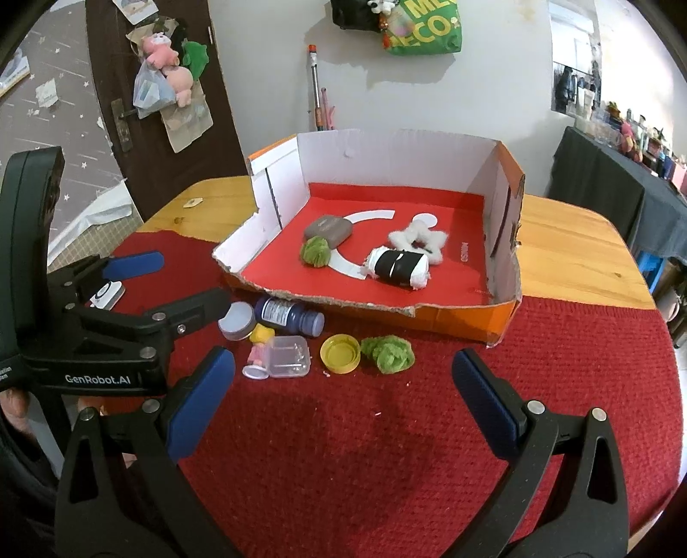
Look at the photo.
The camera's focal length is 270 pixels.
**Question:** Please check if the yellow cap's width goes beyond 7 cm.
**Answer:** no

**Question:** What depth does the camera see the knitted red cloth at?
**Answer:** Maybe 14.5 cm.

